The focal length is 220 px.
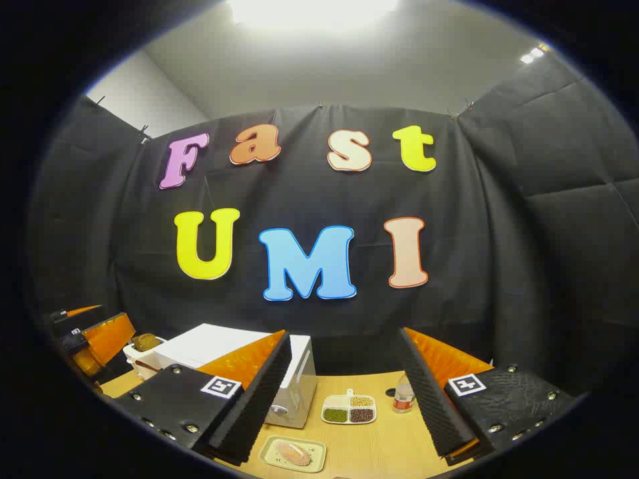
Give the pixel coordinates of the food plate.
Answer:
[293,454]

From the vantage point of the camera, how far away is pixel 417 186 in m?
0.711

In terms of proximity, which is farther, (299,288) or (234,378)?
(299,288)

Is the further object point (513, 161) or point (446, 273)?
point (446, 273)

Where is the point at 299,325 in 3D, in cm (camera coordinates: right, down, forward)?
(-7.7, 33.8, 67.9)

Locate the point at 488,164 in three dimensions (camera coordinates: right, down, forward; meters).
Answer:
(0.602, -0.320, 0.538)

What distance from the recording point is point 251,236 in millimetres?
716

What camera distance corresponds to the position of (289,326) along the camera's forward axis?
2.234 feet

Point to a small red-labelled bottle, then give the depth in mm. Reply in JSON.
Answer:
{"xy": [403, 397], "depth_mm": 344}

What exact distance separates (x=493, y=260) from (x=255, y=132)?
3.512ft

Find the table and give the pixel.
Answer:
[382,439]

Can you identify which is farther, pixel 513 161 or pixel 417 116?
pixel 417 116

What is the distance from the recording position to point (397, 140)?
74.0 cm

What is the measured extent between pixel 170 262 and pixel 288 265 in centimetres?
51.8

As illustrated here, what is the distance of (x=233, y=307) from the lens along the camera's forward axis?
0.694 metres

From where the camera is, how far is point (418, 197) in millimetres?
704

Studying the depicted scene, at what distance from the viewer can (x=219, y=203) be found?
72.6 cm

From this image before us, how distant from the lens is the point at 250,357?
0.335 ft

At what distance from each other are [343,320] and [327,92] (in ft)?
6.155

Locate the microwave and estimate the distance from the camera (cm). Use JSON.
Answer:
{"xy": [297, 387], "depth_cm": 35.4}

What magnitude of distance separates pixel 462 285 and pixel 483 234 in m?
0.229
